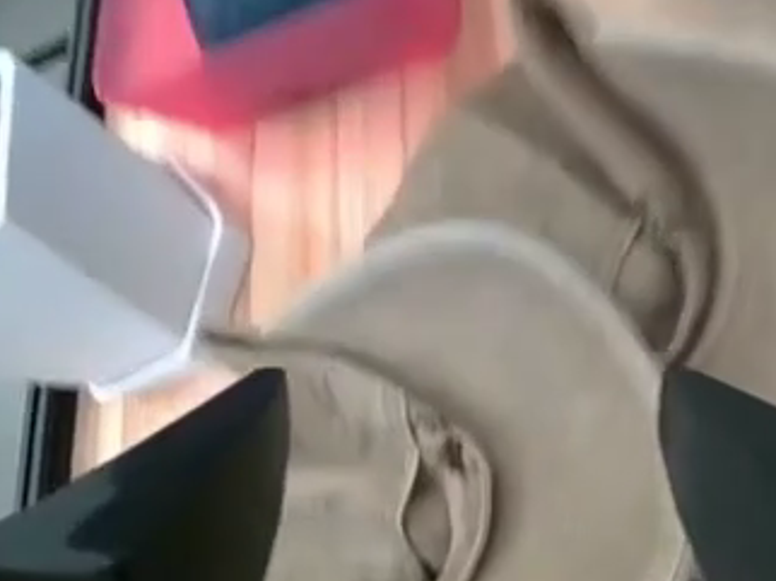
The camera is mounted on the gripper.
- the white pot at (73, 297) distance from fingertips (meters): 0.261
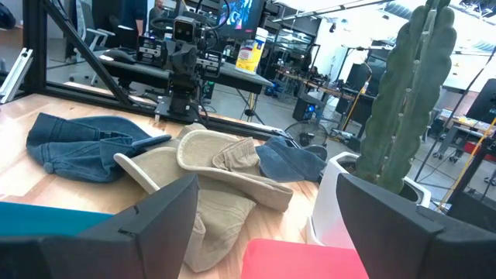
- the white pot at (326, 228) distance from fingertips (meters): 0.288
